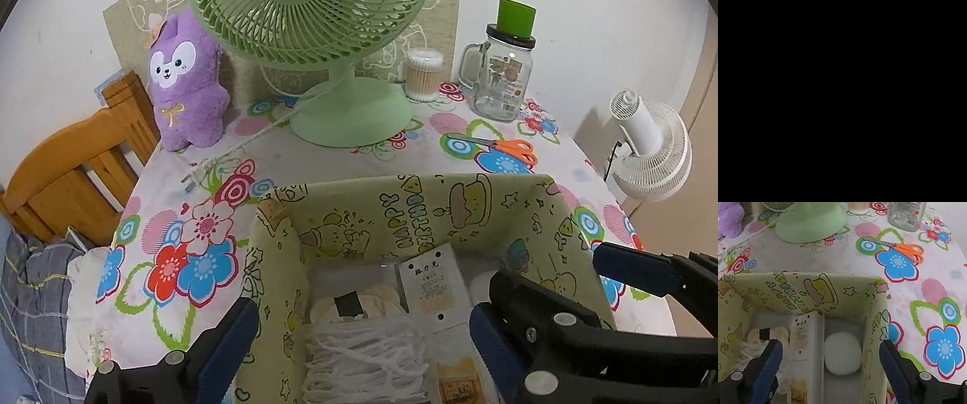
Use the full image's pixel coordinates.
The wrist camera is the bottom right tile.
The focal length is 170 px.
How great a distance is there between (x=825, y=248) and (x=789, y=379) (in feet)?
0.791

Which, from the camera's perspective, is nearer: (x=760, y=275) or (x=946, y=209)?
(x=760, y=275)

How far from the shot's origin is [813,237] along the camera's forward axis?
1.061 feet

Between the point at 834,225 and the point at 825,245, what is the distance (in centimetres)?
5.9

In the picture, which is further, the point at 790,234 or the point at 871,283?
the point at 790,234

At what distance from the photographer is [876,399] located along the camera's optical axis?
0.108 metres

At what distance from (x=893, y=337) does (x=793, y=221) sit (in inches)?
12.36

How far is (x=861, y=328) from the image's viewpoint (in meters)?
0.216

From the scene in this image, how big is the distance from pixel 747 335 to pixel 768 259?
16.6cm

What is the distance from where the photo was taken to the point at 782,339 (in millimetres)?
213

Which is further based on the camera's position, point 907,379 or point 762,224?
point 762,224

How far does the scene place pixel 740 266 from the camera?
307 millimetres

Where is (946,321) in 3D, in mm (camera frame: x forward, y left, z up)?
(232, -169, -31)

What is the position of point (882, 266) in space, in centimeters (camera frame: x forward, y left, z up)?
(28.7, -7.2, 6.5)

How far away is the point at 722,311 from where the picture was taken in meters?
0.170

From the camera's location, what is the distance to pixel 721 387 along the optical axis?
59 mm

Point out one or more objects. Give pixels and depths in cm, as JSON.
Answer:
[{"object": "yellow-green cartoon-print storage box", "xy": [875, 319], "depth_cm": 14.8}, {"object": "white card-backed pack", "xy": [802, 346], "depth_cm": 19.1}, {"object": "white ball", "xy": [843, 353], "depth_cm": 19.4}, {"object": "flowered tablecloth", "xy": [935, 292], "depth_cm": 25.8}]

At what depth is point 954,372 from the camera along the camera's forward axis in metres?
0.193
